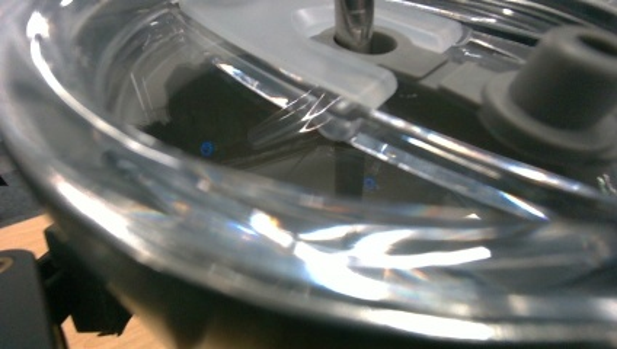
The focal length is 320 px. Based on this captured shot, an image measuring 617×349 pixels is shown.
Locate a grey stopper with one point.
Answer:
(565, 80)

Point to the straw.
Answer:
(354, 15)

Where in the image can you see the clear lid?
[306, 218]

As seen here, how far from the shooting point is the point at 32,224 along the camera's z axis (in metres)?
0.407
